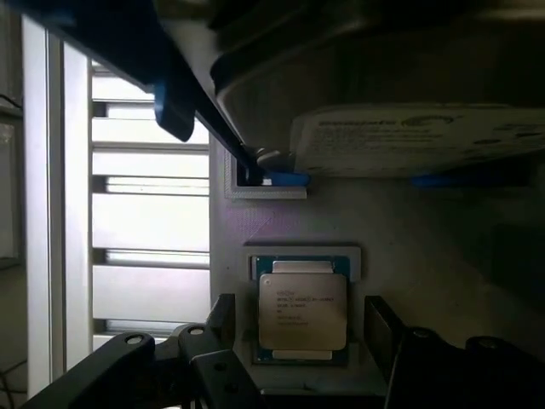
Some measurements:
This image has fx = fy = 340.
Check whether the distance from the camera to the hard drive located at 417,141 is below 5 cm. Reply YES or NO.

NO

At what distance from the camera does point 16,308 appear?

1.029 m

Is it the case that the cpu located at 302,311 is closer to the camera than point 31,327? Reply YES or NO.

YES

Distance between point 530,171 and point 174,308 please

0.176 m

